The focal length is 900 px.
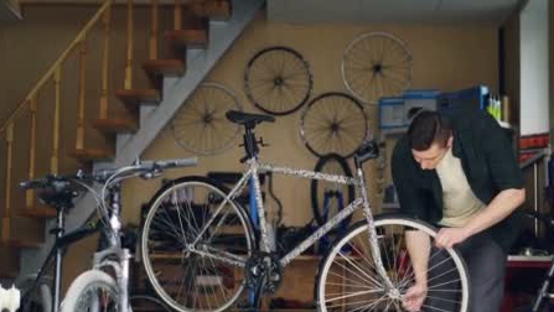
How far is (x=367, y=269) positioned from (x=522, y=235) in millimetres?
2067

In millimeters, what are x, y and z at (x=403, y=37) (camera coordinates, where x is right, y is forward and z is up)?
(1139, 8126, 1066)

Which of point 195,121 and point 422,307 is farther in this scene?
point 195,121

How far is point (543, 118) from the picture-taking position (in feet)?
23.4

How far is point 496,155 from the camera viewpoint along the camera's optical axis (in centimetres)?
370

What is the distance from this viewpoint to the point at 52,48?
8245mm

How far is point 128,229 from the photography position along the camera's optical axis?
715cm

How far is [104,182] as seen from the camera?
3.97m

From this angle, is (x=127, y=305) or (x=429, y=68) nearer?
(x=127, y=305)

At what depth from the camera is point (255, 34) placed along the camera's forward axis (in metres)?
8.17

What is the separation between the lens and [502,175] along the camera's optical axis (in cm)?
367

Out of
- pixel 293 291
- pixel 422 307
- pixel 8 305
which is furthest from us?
pixel 293 291

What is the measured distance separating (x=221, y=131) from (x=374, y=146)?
404cm

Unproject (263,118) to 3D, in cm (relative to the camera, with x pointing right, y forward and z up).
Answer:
(-6, 425, 18)

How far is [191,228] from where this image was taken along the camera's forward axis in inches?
175

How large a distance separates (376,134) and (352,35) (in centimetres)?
92

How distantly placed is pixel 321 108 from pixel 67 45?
7.82 ft

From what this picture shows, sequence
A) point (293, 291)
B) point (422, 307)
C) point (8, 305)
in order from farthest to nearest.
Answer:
point (293, 291) > point (422, 307) > point (8, 305)

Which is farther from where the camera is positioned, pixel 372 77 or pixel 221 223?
pixel 372 77

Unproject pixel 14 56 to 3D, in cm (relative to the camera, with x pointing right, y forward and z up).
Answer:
(-237, 822, 90)

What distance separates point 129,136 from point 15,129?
1.14 meters

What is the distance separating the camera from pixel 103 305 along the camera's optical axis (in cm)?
397

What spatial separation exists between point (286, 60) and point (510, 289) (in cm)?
337
